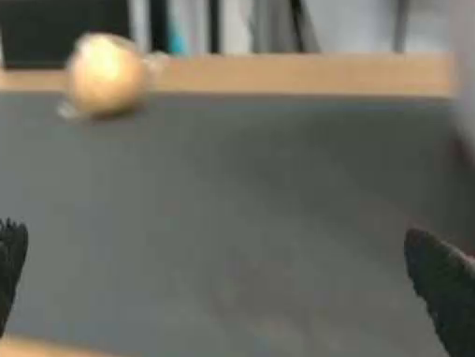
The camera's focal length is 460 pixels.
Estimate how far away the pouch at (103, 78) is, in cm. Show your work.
Real size: about 9.3 cm
Opposite edges: (66, 72), (150, 86)
Apparent size = sqrt((150 - 66)^2 + (86 - 72)^2) = 85 px
Depth = focal length * real size / apparent size = 460 * 9.3 / 85 = 50.3 cm
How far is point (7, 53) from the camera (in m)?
0.772
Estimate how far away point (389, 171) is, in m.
0.339
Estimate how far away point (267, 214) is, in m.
0.302
